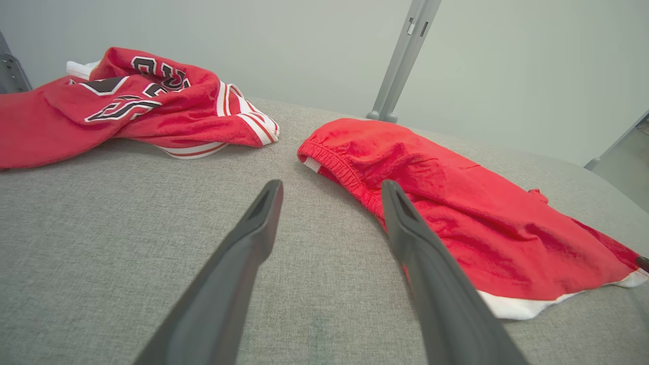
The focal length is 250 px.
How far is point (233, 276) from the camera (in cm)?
6.8
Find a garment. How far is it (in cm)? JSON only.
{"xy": [535, 257], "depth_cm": 20.7}
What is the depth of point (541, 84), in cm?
72.1
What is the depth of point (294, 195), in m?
0.23
